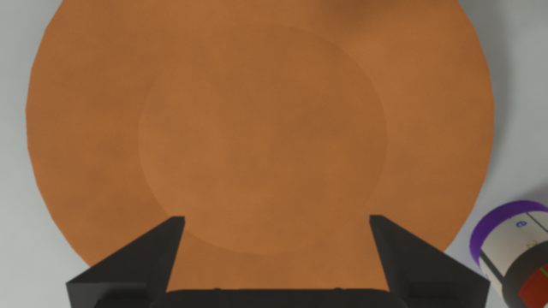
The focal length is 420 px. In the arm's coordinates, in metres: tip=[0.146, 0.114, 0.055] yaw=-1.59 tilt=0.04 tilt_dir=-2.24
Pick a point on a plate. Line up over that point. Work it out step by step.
Plate: pixel (259, 132)
Going straight down, the gripper lands at: (271, 139)
Gap right in the picture ≈ -0.007 m
Gap up in the picture ≈ 0.005 m
Picture right, in the arm's axes = (cos(yaw), sin(yaw)) = (cos(-1.59), sin(-1.59)) = (-0.019, -1.000)
Picture up, in the arm's axes = (-sin(yaw), cos(yaw)) = (1.000, -0.019)
Move = gap right × picture right + gap up × picture up = -0.007 × (-0.019, -1.000) + 0.005 × (1.000, -0.019) = (0.005, 0.007) m
Goal = tip + move = (0.146, 0.114) + (0.005, 0.007) = (0.151, 0.121) m
Length of the move = √(0.005² + 0.007²) = 0.009 m
Lined up already (within 0.02 m)? 0.009 < 0.02, so yes
